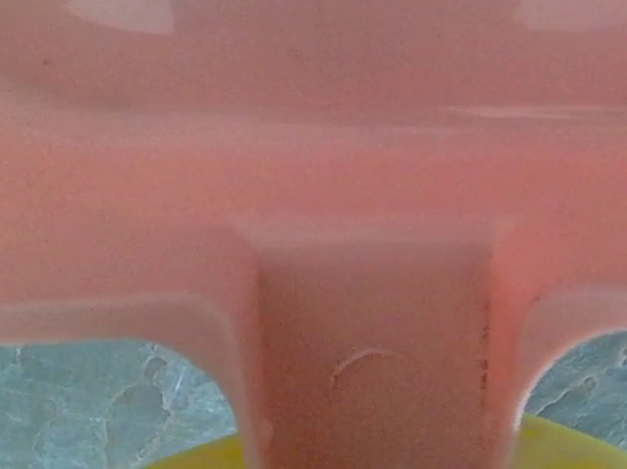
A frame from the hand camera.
Q1. Assess if the surface at (151, 378) is at a larger distance from the camera than the surface at (351, 65). Answer yes or no.
A1. Yes

Q2. How far is the dustpan located at (377, 55) from where the picture was taken? No need to be exact. Write numbers in words.
A2. Seven centimetres

Q3. Would you say the surface at (385, 339) sits under 5 centimetres away from the camera? Answer yes or no.
A3. No

Q4. I'm trying to figure out how much farther back the surface at (92, 387) is than the surface at (473, 179). Any idea? No need to be exact. Write numbers in words.
A4. Eleven centimetres

Q5. At what distance from the camera does the surface at (362, 145) appear? No need to be exact. Write numbers in words.
A5. Seven centimetres

Q6. Judging from the image, how far is the dustpan located at (377, 55) from the surface at (151, 378)? No need to be exact. Write numbers in words.
A6. Twelve centimetres

